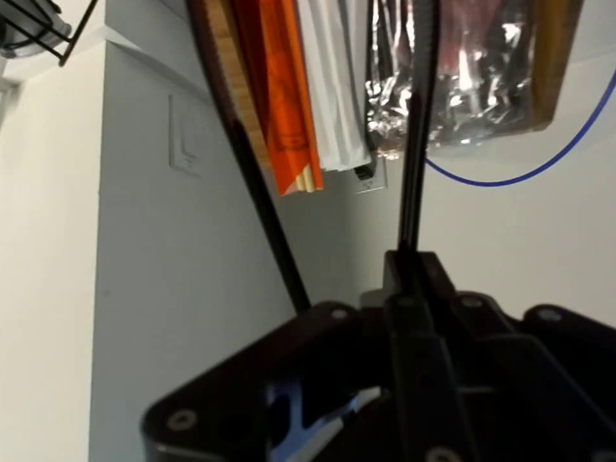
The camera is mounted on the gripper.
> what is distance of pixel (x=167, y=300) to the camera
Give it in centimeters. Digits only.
62.9
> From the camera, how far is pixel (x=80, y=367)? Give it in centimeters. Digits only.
52.5
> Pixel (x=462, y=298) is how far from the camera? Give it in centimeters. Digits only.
12.8
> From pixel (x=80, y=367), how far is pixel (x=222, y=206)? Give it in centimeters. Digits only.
33.2
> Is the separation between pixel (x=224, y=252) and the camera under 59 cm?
No
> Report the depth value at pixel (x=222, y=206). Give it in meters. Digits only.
0.774
